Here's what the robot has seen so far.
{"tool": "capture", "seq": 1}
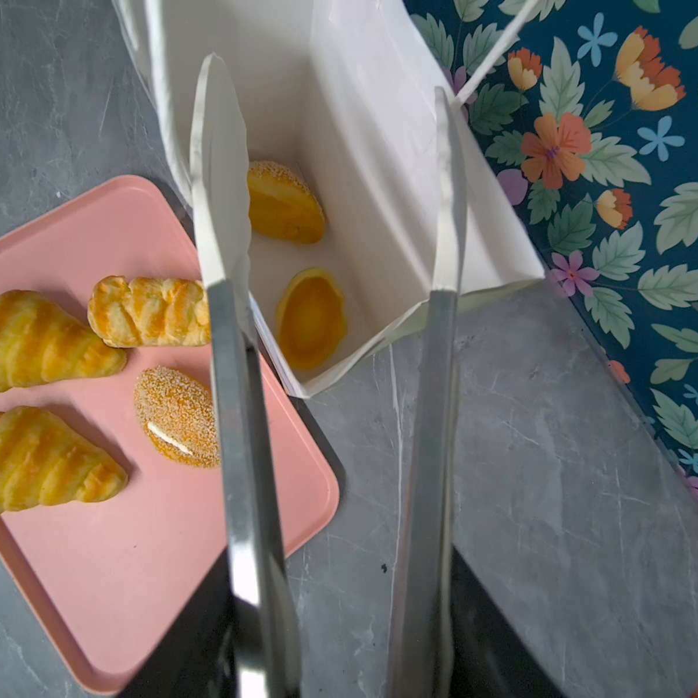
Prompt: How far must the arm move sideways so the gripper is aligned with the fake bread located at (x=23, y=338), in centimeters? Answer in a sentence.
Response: Seen from the wrist camera, the fake bread located at (x=23, y=338) is offset from the fingertips by 25.6 cm left.

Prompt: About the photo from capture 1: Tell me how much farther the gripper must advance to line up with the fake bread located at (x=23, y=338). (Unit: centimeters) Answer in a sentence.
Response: The axial distance from the jaws to the fake bread located at (x=23, y=338) is 23.0 cm.

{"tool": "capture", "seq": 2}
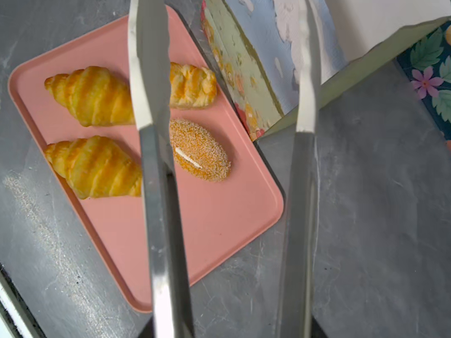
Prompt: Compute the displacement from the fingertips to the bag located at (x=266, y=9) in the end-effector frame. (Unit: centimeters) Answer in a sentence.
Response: I can touch the bag located at (x=266, y=9) with my fingertips by moving 3.8 cm right, 9.0 cm up and 24.4 cm forward.

